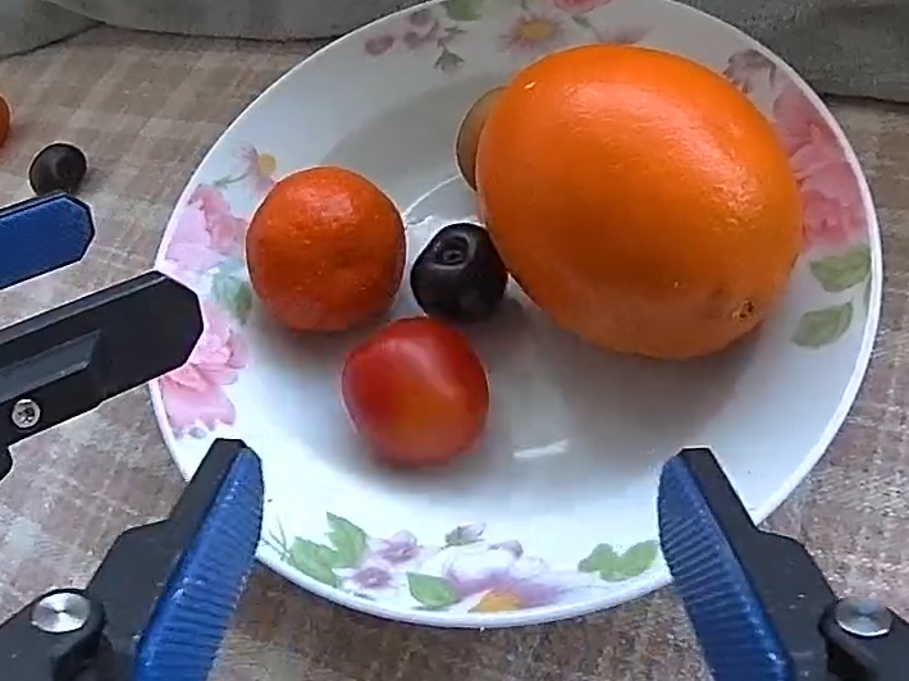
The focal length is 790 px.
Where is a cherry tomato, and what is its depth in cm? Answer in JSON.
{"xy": [418, 394], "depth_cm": 16.5}
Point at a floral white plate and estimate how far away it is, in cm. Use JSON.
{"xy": [538, 526], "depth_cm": 15.3}
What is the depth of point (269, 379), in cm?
19.1
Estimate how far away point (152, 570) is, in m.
0.083
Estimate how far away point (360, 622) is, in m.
0.170
